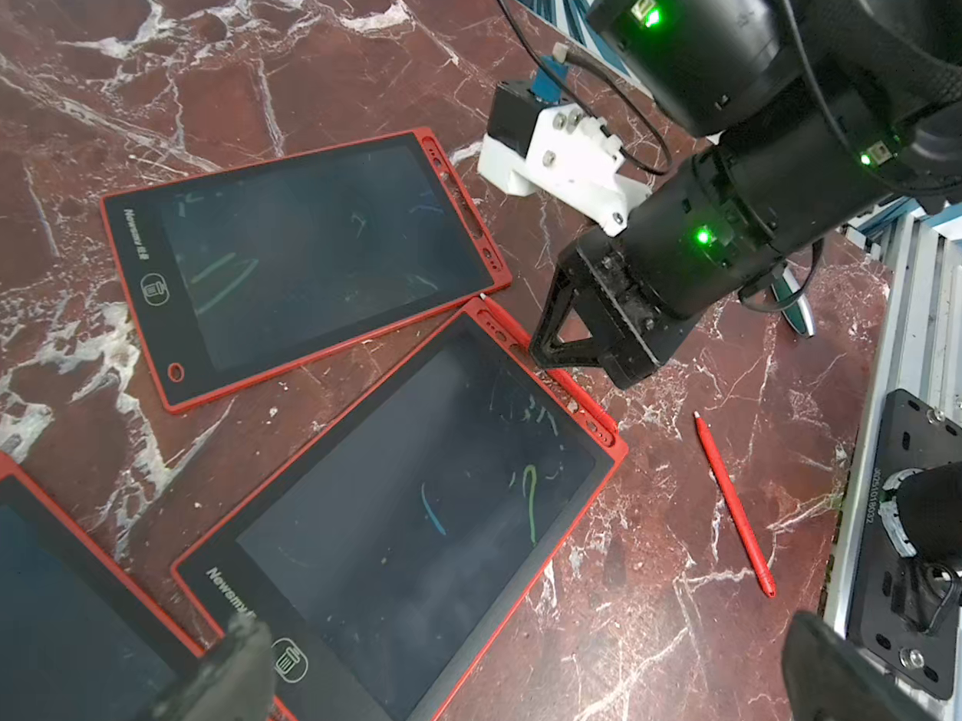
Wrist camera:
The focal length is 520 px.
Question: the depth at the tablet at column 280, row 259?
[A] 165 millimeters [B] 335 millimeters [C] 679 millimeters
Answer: [B]

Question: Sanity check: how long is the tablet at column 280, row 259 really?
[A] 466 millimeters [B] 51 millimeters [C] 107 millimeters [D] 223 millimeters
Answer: [D]

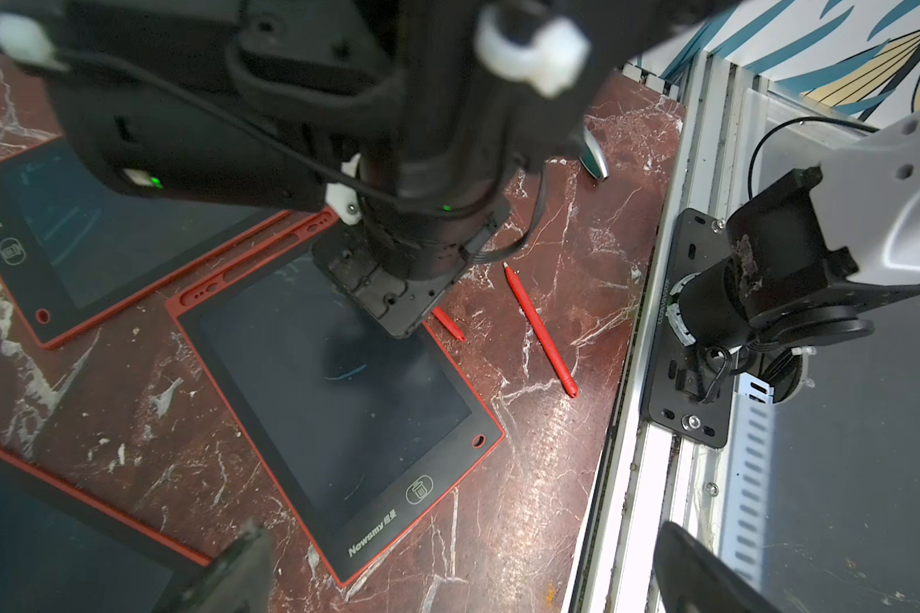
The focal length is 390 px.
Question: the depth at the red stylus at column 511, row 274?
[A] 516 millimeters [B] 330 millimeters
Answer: [B]

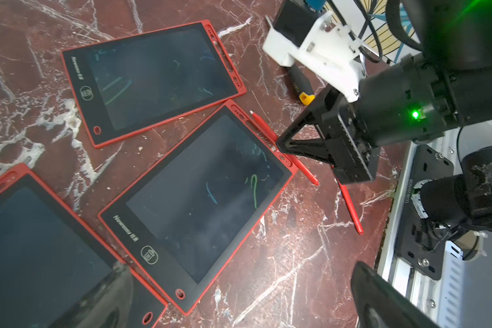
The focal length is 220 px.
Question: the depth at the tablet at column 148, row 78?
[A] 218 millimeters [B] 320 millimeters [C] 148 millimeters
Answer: [B]

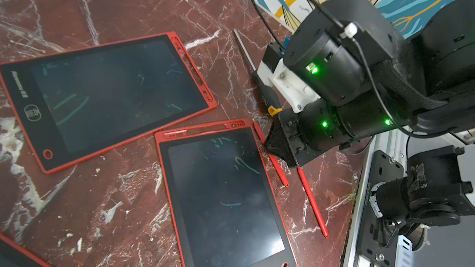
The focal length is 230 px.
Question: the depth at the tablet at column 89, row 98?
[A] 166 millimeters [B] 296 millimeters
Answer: [B]

